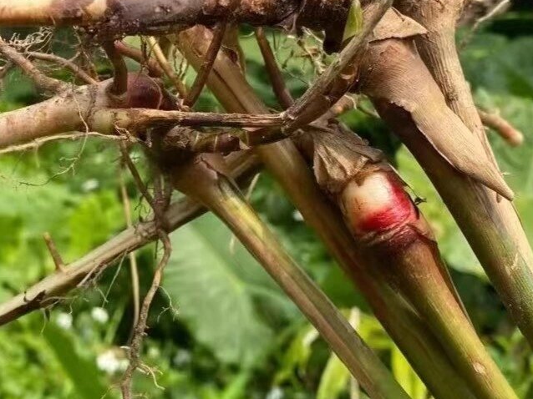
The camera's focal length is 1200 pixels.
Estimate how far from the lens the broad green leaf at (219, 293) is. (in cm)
about 133.6 cm

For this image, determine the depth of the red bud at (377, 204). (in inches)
about 18.9 in

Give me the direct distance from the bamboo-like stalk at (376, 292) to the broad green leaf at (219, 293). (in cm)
about 84.5 cm

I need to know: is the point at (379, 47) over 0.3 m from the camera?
yes

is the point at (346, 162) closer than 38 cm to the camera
no

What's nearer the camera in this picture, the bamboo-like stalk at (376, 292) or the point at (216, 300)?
the bamboo-like stalk at (376, 292)

